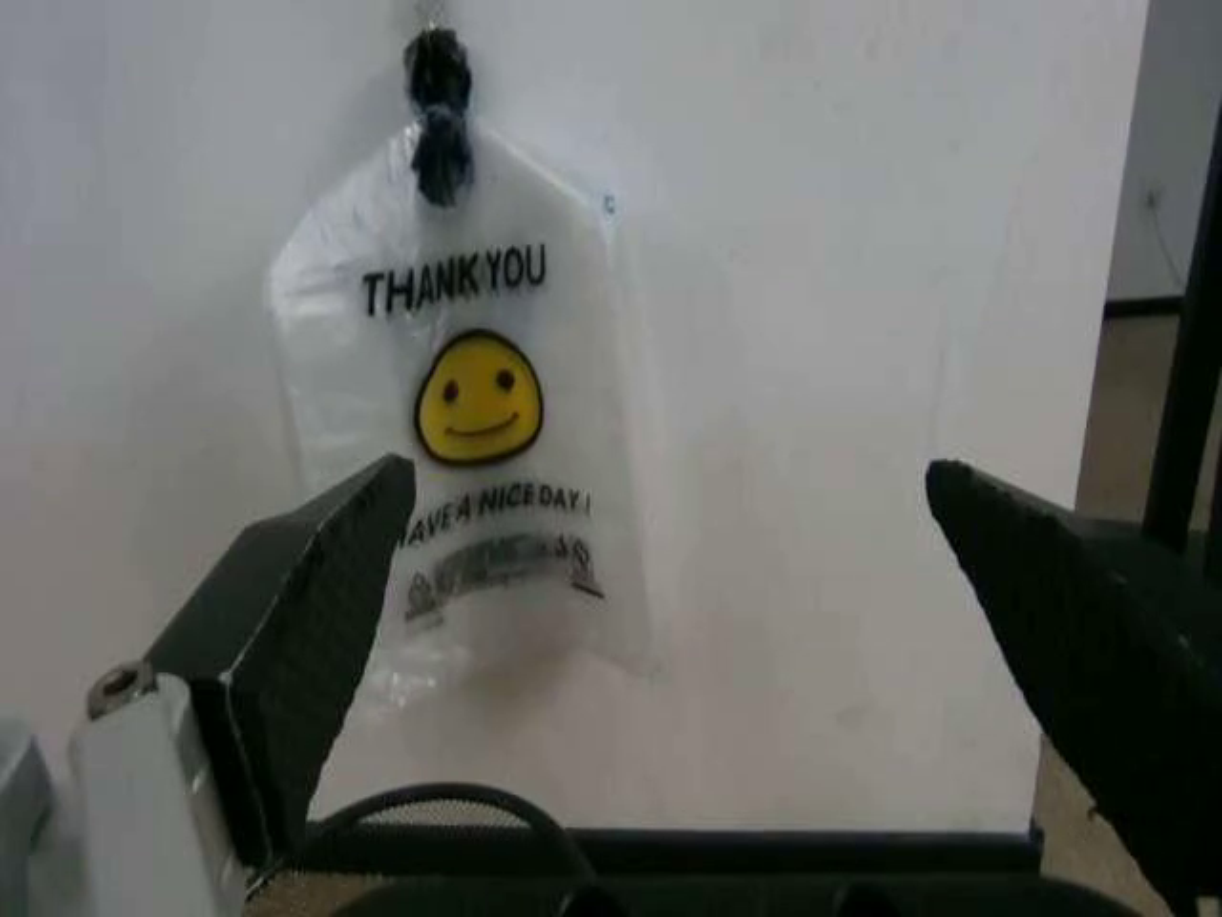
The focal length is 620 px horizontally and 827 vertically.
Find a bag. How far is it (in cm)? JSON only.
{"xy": [470, 440], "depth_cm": 54.1}
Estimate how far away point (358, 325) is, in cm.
48.9
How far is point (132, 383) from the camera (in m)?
0.592
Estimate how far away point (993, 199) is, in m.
0.481
